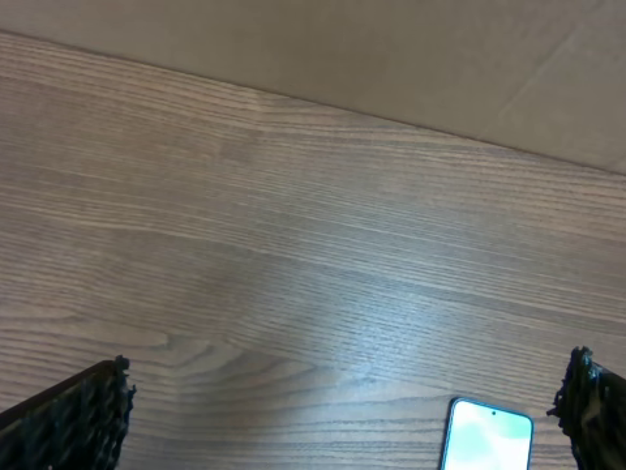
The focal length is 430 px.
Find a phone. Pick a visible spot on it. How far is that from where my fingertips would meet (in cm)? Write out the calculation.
Where the fingertips would meet: at (328, 386), depth: about 9.5 cm
Phone: at (489, 431), depth: about 37.2 cm
Forward = object depth - fingertip depth = 37.2 - 9.5 = 27.7 cm
Right of the fingertips: about 14.0 cm
Down from the fingertips: about 13.9 cm
Straight-line distance = sqrt(forward^2 + right^2 + down^2) = sqrt(27.7^2 + 14.0^2 + 13.9^2) = 34.0 cm
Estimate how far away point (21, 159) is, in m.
0.397
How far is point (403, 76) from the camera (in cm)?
37.9
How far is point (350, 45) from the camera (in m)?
0.355
